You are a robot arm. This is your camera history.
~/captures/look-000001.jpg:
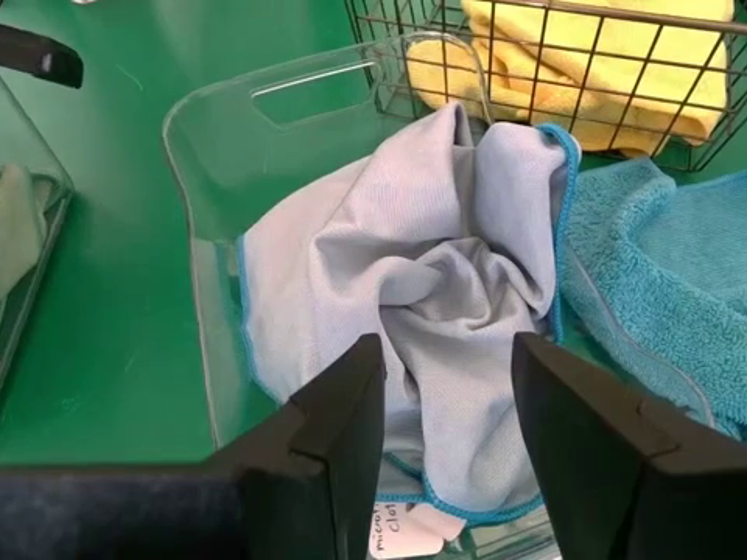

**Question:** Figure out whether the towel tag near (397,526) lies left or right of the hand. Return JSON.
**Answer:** {"answer": "left"}

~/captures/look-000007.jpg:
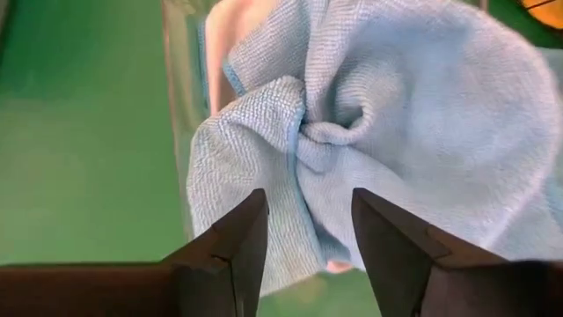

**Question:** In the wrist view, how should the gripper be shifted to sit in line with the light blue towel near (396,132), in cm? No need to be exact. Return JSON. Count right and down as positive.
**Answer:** {"right_cm": 5, "down_cm": -1}

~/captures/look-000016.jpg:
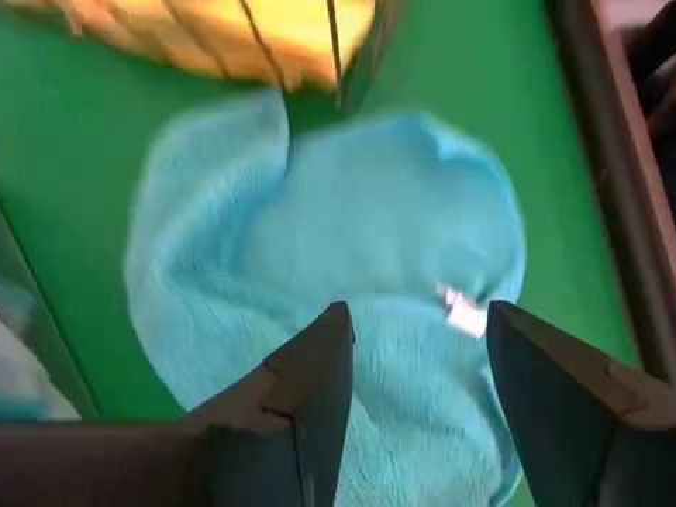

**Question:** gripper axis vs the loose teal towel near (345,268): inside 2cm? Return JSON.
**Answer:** {"answer": false}

